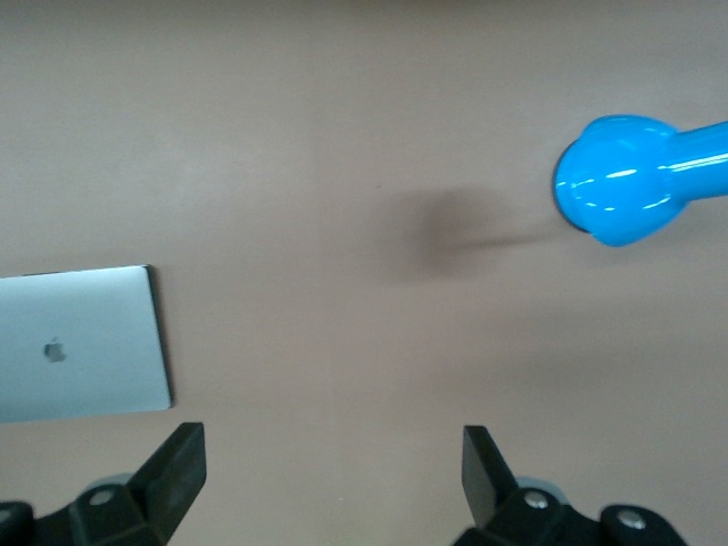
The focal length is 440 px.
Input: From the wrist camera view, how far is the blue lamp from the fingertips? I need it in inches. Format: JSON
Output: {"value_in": 13.2}
